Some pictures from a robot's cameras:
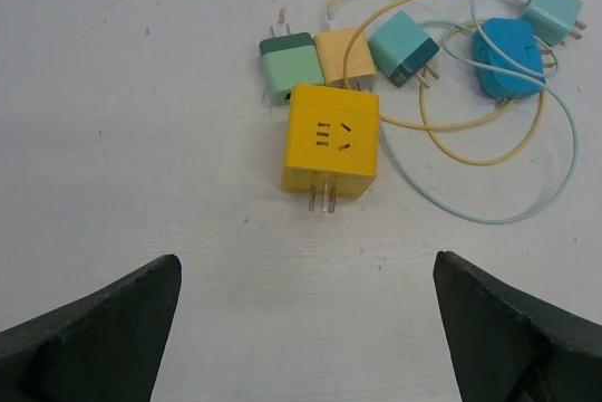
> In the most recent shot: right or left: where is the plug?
right
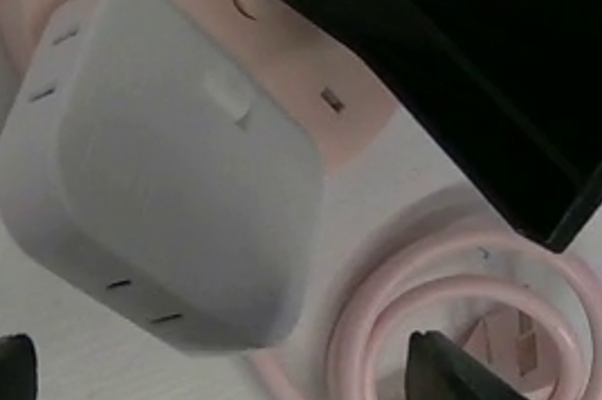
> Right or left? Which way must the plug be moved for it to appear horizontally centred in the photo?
right
